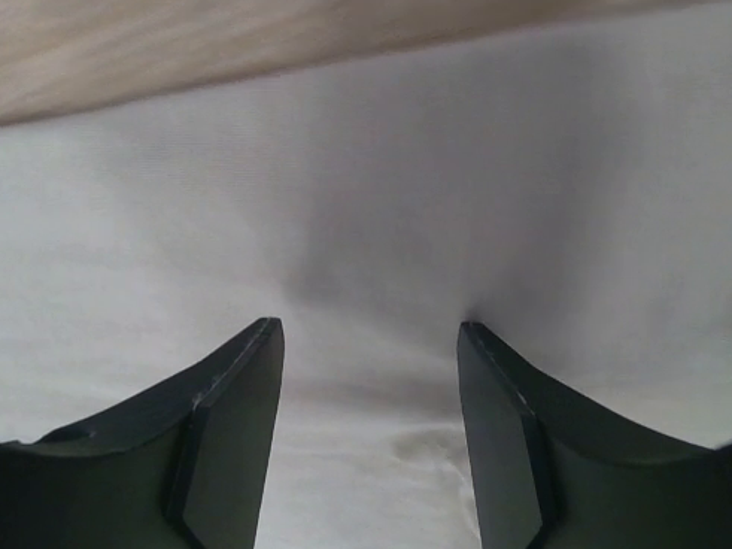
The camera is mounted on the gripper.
1. Is it the case that point (547, 197) lies farther from the camera than point (284, 300)? Answer yes or no.
No
2. Let me know the depth of point (588, 152). (Unit: cm)
Roughly 12.2 cm
3. Point (547, 197) to point (592, 96), how far in cm?
Roughly 2.3 cm
4. Estimate how far from the lens point (70, 140) is. (Unit: cm)
Roughly 17.2 cm
